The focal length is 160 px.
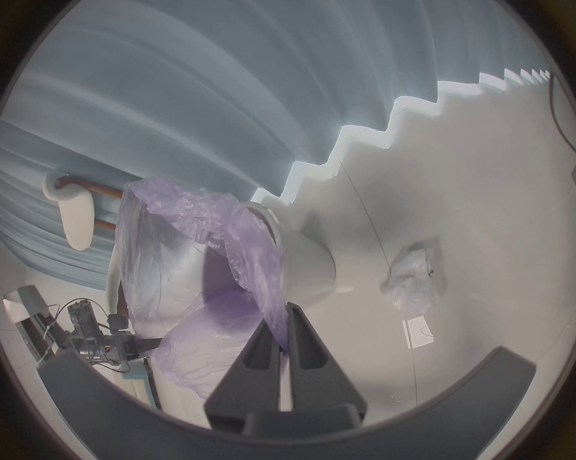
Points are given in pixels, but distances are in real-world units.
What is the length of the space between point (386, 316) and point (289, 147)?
49.4 centimetres

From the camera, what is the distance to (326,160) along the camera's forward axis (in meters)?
0.41

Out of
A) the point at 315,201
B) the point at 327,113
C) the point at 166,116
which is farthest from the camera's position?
the point at 315,201

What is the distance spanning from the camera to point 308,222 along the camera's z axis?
46.2 cm

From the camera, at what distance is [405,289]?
232 mm

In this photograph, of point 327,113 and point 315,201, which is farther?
point 315,201

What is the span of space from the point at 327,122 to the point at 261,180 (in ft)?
0.80

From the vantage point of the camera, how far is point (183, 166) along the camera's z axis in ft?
1.34

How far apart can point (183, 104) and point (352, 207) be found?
0.46 m

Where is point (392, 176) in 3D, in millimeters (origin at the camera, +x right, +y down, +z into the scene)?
(263, -137, 335)

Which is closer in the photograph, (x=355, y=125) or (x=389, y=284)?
(x=389, y=284)

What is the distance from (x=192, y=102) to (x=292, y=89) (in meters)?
0.21

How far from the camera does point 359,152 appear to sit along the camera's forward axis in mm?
405

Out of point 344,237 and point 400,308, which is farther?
point 344,237

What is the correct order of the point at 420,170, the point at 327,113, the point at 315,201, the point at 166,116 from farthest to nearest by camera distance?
the point at 315,201
the point at 327,113
the point at 420,170
the point at 166,116

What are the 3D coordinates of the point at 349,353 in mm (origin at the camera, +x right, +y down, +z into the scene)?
(146, 288, 291)

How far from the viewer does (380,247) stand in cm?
32.2

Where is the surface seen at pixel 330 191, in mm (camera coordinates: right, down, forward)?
(125, -114, 439)

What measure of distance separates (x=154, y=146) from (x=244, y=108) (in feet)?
0.92

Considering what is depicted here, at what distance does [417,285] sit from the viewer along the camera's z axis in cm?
22.2

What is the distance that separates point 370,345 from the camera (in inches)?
10.72

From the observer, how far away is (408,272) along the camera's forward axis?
0.24 meters

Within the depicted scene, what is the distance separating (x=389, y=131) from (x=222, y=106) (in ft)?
1.49
